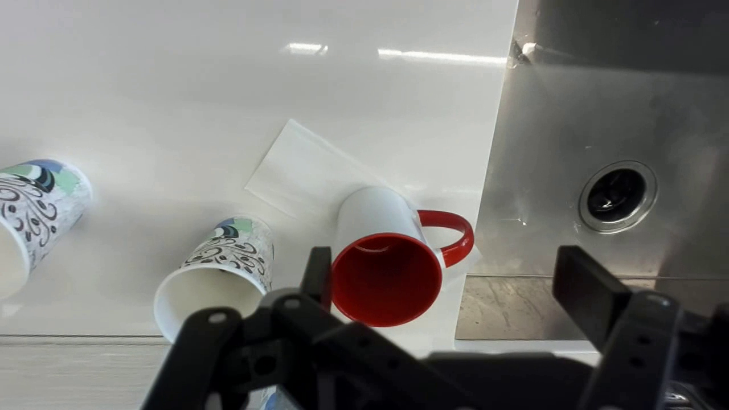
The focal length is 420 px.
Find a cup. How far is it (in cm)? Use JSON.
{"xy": [224, 283], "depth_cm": 42.6}
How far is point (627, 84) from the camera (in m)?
1.041
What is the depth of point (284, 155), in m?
0.377
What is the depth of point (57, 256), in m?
0.408
